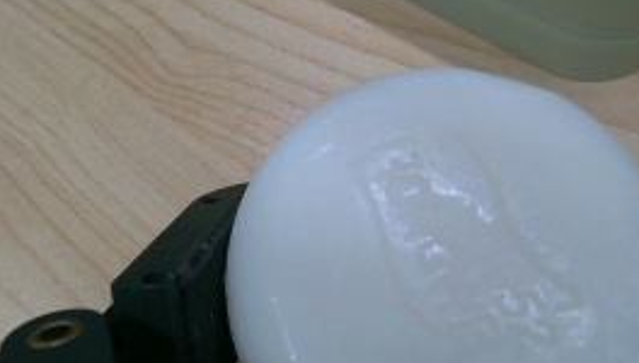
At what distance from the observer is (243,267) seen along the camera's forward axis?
0.237ft

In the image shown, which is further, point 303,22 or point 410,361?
point 303,22

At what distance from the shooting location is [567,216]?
65 mm

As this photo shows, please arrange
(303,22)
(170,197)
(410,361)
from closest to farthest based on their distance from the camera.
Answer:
(410,361) < (170,197) < (303,22)

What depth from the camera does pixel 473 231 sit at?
66 mm

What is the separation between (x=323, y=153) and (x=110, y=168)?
68 mm

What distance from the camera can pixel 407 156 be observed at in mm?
72

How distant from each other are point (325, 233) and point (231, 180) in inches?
2.15

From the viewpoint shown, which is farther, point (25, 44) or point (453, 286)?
point (25, 44)

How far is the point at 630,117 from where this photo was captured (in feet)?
0.376

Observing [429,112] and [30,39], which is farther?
[30,39]

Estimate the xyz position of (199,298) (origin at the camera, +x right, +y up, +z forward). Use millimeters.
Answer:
(-15, -16, 72)

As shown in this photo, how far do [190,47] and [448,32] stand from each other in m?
0.066

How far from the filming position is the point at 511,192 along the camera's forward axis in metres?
0.068

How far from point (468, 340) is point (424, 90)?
3.7 centimetres

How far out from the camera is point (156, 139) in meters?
0.127

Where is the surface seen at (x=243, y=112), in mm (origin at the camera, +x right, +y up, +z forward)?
(-17, 16, 128)

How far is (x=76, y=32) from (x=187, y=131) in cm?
4.6

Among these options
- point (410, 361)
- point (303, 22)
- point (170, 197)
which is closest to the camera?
point (410, 361)

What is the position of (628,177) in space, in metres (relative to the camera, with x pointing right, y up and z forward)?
(0.043, 0.001, 0.069)

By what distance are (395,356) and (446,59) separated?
3.47 inches

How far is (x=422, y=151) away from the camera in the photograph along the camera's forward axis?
72mm

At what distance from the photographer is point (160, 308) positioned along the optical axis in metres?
0.067
